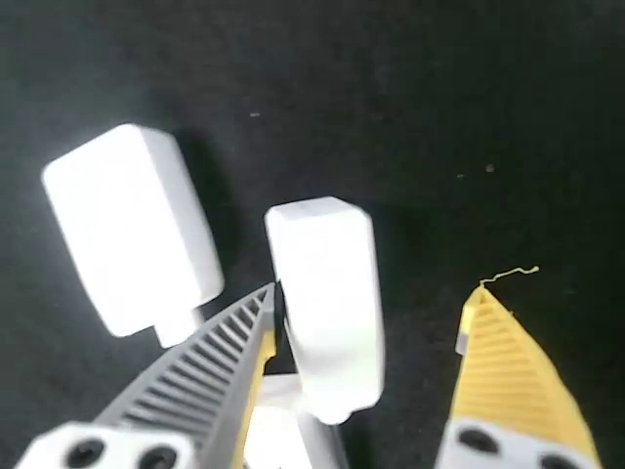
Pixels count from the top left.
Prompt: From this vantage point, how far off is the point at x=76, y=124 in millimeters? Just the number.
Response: 123

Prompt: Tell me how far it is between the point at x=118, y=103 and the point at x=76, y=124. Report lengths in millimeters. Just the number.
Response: 14

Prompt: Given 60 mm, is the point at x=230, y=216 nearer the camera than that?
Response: no

